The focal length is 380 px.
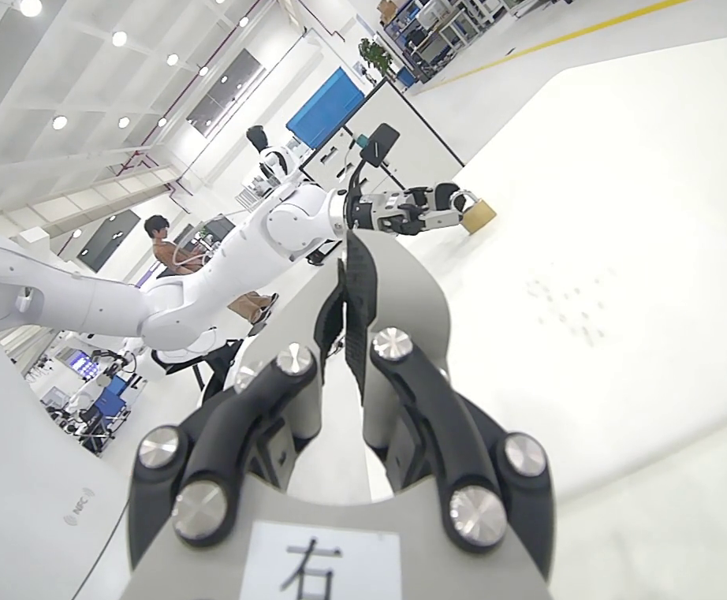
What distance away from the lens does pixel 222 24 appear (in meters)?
4.859

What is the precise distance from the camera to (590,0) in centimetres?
297.2

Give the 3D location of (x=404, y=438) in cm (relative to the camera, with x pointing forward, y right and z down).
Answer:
(8.7, 0.9, 2.9)

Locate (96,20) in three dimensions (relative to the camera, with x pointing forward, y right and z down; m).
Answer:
(3.079, -2.586, -2.721)

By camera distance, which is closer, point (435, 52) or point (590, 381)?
point (590, 381)

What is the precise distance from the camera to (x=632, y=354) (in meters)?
0.269

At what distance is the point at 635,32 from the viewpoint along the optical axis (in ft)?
6.845

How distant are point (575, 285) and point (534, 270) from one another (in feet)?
0.181

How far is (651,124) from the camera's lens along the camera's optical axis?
15.63 inches

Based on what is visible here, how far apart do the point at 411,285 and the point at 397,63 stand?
6.188 metres

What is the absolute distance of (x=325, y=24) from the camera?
5000 mm

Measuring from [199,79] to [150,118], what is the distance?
954mm

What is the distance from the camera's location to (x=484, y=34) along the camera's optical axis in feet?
15.742

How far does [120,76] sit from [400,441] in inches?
221.75

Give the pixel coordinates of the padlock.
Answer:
(480,215)

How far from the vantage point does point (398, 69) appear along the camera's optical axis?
530.8cm

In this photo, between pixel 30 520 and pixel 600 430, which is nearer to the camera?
pixel 600 430

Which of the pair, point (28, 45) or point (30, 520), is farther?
point (28, 45)
